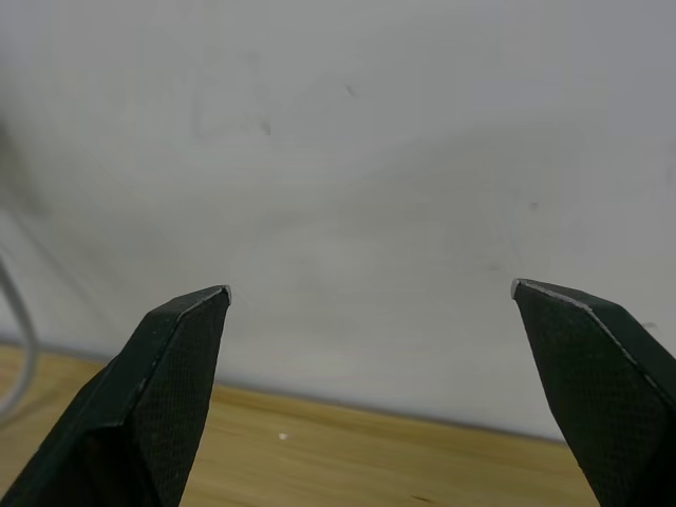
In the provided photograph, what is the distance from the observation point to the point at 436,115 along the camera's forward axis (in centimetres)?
14.2

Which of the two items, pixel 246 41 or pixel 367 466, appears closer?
pixel 246 41

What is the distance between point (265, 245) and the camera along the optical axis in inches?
7.83

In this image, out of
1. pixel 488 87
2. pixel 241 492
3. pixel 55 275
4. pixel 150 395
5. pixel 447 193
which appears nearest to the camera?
pixel 150 395

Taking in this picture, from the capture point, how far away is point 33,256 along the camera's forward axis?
25.6 centimetres

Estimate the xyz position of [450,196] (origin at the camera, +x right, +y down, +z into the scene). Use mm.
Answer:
(44, -21, 159)

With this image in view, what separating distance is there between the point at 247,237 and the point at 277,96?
7.1cm

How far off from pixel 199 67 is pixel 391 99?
2.88 inches

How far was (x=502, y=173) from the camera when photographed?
0.149 m

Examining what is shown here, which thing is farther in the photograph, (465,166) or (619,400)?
(465,166)

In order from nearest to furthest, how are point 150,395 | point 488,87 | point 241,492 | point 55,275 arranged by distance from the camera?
point 150,395 < point 488,87 < point 241,492 < point 55,275

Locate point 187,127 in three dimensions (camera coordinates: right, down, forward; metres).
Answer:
(-0.062, -0.052, 0.171)

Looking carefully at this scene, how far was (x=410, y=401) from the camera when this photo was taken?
248mm

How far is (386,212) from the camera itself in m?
0.171

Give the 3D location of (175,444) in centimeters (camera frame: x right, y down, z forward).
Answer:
(-2.7, 3.2, 6.9)

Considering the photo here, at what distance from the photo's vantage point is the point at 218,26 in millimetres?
143

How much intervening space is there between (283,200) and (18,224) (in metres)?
0.174

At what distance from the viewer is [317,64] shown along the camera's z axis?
14.2cm

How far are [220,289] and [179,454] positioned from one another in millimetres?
39

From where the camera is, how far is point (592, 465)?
0.233 ft

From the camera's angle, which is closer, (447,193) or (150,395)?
(150,395)

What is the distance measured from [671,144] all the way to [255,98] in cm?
14.2

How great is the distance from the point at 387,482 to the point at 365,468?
0.013 m
